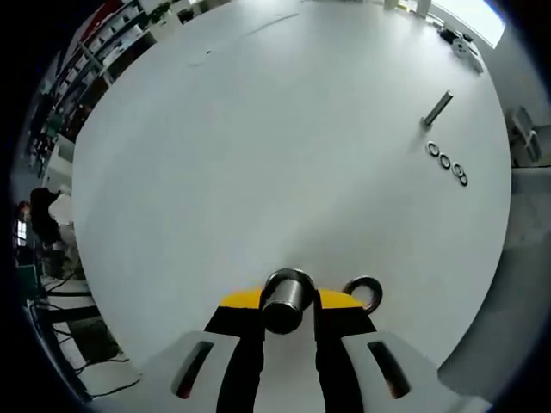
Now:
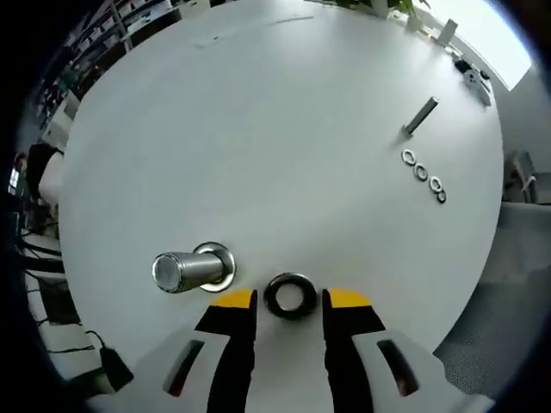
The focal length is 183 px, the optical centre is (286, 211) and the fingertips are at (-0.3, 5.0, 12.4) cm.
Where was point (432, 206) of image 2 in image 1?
[458, 191]
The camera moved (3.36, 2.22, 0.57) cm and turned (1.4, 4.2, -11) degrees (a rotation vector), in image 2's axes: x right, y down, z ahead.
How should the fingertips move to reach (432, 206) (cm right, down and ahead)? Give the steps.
In image 1: (458, 191)
Lens distortion: too large to triangulate
Depth ≈ 14.7 cm
Right of the camera ≈ 15.4 cm
Down from the camera ≈ -0.5 cm
From the fingertips = (right, down, depth) − fingertips = (15.4, -0.5, 14.7) − (-0.3, 5.0, 12.4) = (15.7, -5.5, 2.3) cm
Would the fingertips close on that exact spot? no
